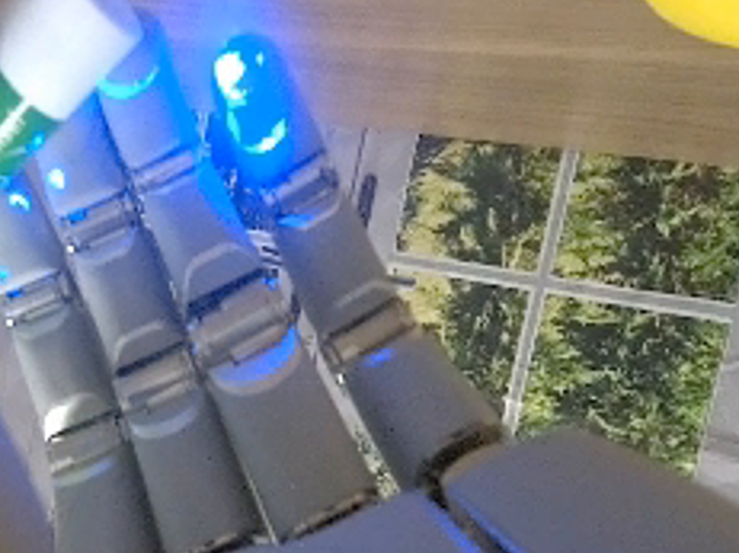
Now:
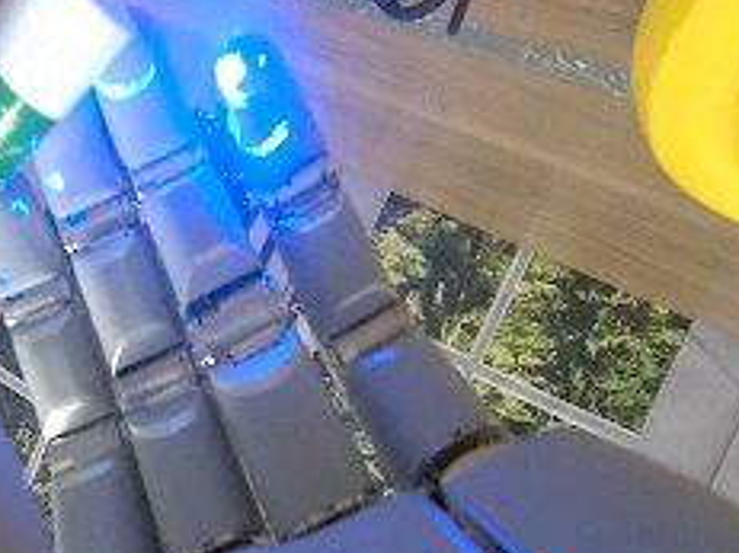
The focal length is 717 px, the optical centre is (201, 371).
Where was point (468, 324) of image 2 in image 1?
[528, 241]
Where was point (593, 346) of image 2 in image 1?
[665, 227]
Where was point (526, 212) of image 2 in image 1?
[560, 113]
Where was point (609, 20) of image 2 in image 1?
out of view
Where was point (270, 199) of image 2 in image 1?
moved
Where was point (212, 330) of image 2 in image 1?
moved
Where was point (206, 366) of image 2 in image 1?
moved
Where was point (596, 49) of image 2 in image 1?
out of view
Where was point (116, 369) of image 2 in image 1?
moved
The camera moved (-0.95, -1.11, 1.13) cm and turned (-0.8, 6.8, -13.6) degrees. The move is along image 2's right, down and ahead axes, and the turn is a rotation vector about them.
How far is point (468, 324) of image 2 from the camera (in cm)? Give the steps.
In image 1: (528, 241)
Lens distortion: small, but non-square pixels can throw off triangulation
Estimated depth ~ 55.0 cm
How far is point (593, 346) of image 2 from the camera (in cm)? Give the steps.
In image 1: (665, 227)
Lens distortion: small, but non-square pixels can throw off triangulation
Estimated depth ~ 51.3 cm
